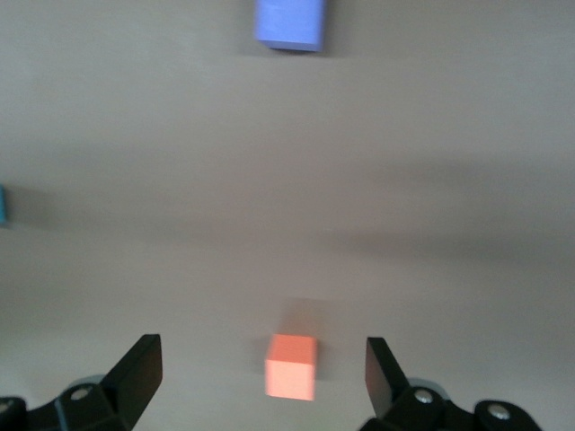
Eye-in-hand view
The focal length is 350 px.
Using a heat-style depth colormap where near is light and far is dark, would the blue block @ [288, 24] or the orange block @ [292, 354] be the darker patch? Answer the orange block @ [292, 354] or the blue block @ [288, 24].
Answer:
the orange block
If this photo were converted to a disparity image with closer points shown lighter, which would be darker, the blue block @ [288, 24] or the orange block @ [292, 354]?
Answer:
the orange block
